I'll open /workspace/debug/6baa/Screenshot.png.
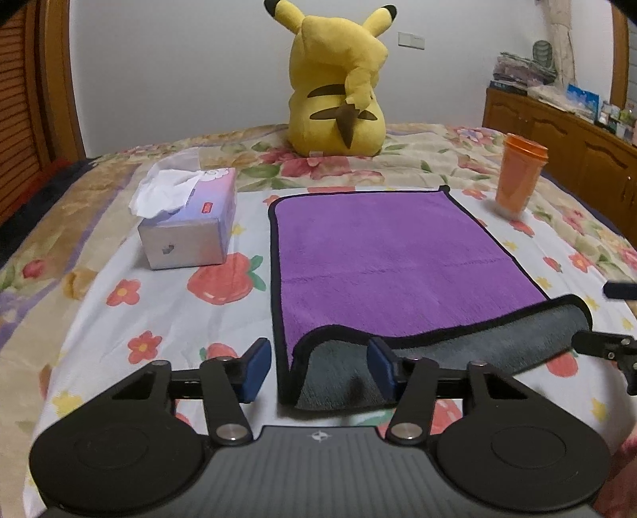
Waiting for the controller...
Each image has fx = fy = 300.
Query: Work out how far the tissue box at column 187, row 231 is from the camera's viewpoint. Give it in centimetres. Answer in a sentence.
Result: The depth is 27.1 cm.
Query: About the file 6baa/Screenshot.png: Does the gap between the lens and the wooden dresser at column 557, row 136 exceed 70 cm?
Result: yep
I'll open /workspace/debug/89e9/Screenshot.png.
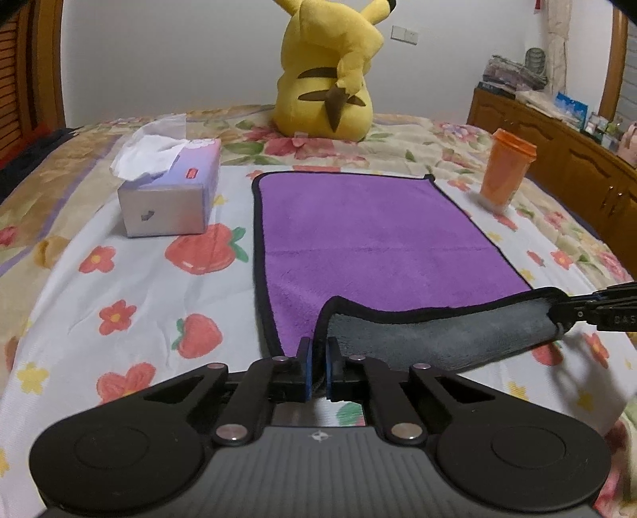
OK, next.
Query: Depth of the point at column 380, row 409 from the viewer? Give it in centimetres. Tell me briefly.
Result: Roughly 6.8 cm from the viewpoint.
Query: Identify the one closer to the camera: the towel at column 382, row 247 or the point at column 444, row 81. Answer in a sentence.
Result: The towel at column 382, row 247 is nearer.
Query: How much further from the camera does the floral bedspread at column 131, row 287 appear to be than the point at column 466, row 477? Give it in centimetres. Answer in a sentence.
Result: The gap is 16.9 cm.
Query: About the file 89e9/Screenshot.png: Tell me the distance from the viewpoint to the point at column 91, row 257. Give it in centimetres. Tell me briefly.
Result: 22.3 cm from the camera.
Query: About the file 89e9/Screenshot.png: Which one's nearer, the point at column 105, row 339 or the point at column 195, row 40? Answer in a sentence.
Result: The point at column 105, row 339 is nearer.
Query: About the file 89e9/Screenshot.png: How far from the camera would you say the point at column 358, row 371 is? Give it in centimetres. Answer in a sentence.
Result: It's 10.1 cm away.
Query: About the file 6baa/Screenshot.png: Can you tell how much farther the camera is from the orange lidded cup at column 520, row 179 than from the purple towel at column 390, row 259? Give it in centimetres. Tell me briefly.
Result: Something like 6.4 cm.
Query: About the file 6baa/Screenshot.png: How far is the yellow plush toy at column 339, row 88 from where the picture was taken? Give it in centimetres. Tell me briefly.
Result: 55.7 cm, roughly.
